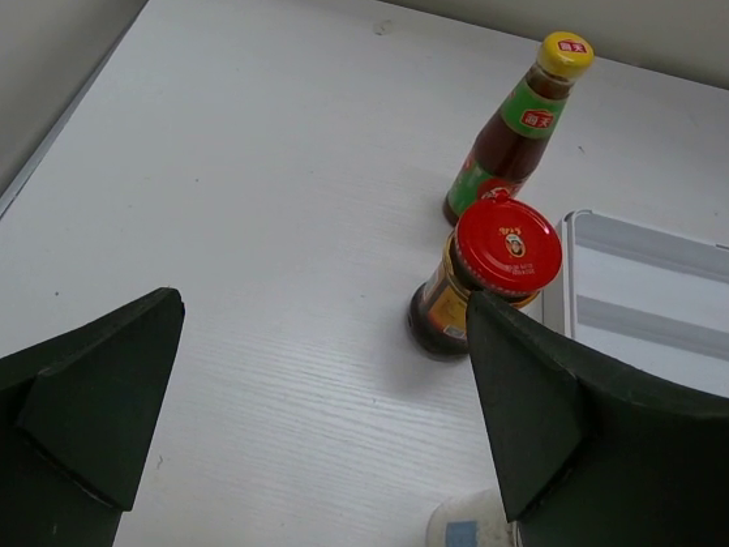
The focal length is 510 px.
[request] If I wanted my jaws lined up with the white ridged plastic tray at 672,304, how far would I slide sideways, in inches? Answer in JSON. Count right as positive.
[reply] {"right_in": 11.9}
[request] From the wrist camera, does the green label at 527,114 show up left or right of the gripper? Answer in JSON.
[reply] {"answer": "right"}
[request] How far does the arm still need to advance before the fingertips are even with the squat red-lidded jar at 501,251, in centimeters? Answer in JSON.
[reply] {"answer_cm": 10.7}
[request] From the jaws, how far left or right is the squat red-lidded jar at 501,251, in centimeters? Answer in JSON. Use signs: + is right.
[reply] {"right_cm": 10.0}
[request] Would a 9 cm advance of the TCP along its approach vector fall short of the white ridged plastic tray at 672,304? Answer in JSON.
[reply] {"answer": true}
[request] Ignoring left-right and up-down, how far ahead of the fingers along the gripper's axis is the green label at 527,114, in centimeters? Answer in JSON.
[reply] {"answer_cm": 21.5}
